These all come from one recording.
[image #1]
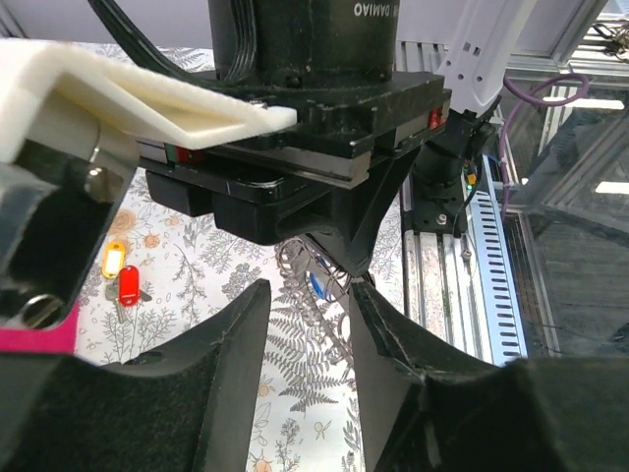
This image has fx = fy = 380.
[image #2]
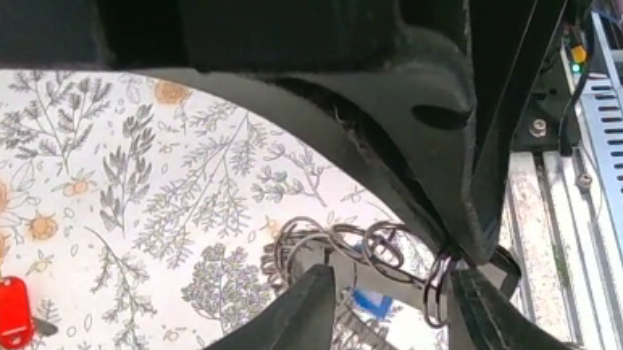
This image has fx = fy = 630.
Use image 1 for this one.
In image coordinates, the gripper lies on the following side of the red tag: right.
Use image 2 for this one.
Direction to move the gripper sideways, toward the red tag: left.
